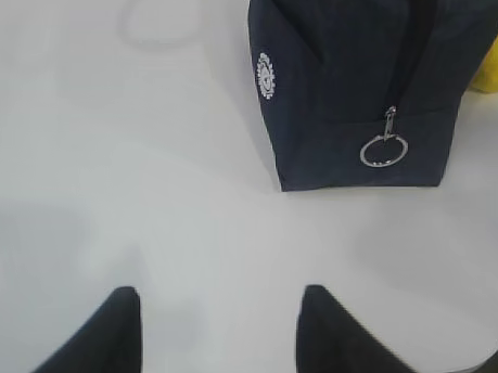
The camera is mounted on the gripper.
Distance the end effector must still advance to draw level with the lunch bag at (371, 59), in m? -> 0.211m
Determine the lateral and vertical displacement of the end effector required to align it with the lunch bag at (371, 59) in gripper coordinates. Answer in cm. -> Right 8.8cm; up 3.2cm
